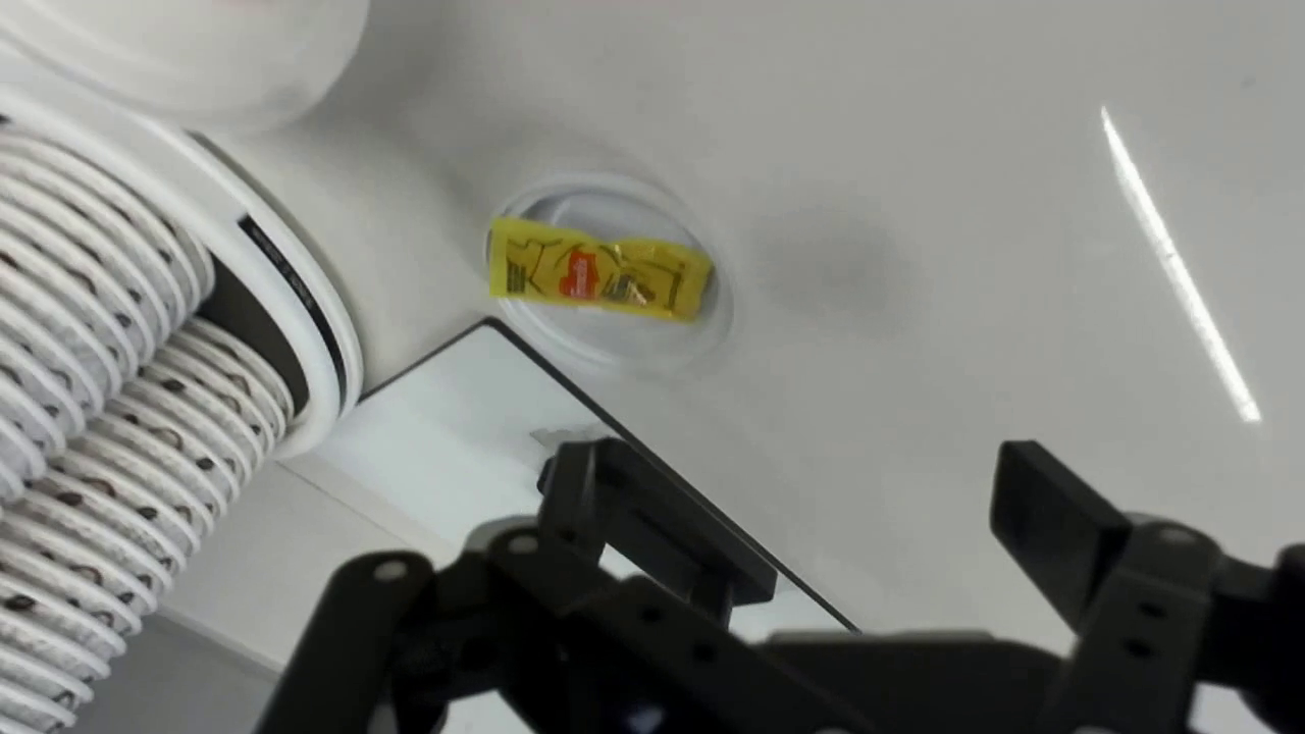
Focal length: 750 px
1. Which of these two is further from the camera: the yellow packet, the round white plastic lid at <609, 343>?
The round white plastic lid, it's more distant.
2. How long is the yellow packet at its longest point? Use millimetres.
My estimate is 67 millimetres.
